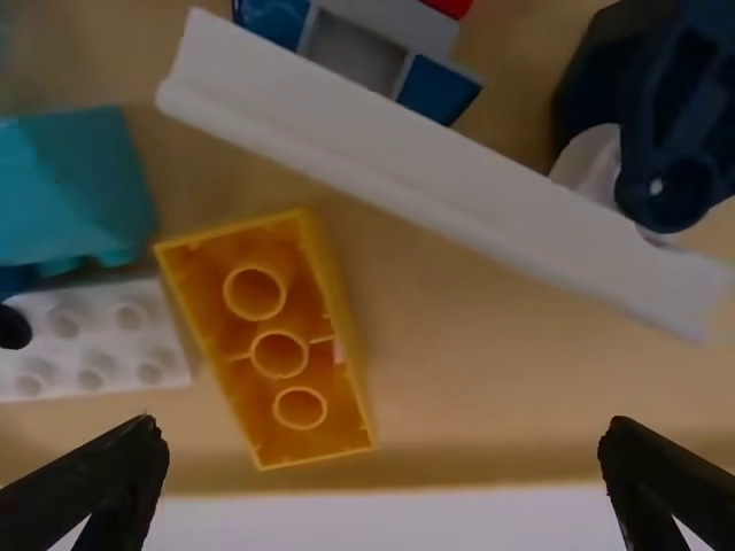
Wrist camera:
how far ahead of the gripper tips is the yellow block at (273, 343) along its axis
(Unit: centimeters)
2.4 cm
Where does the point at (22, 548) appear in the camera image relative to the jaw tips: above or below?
below
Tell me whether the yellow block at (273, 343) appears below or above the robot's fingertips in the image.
above
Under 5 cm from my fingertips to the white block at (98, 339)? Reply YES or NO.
NO
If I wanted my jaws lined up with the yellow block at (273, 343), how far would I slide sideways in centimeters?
2.6 cm to the left
